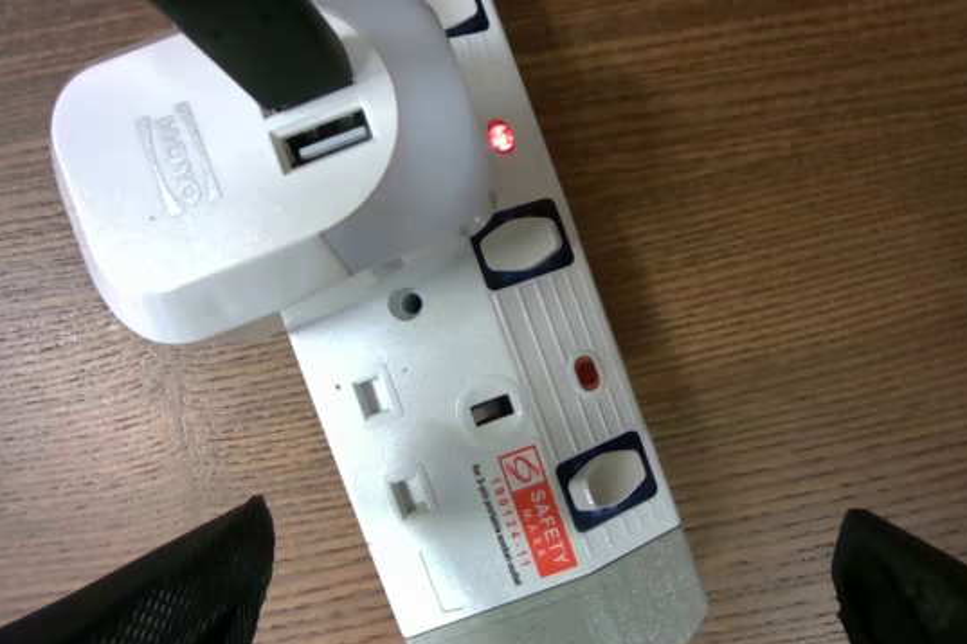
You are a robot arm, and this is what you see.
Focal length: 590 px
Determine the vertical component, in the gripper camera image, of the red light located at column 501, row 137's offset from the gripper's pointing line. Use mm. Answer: up 56 millimeters
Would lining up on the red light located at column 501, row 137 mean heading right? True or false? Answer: false
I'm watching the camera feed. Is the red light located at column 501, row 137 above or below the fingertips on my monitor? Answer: above
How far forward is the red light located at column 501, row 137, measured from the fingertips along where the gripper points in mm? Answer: 53 millimeters
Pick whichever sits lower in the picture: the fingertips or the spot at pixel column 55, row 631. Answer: the spot at pixel column 55, row 631
